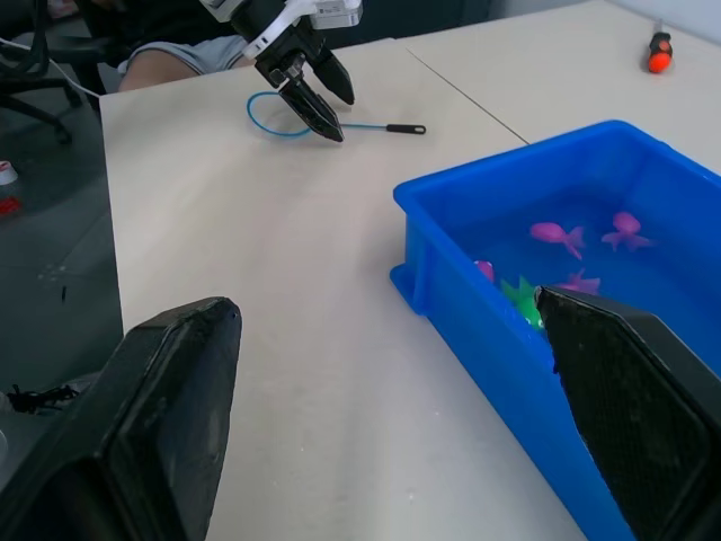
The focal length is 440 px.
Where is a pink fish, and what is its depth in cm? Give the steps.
Pixel: (552, 233)
Endpoints: (539, 223), (584, 245)
Span in pixels = √((584 - 539)² + (245 - 223)²) = 50 px
Actual span ≈ 3.7 cm
Depth = focal length × actual span / span in pixels = 440 × 3.7 / 50 = 32.6 cm
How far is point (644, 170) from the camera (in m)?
0.318
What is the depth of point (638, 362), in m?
0.065
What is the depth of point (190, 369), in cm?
6.7
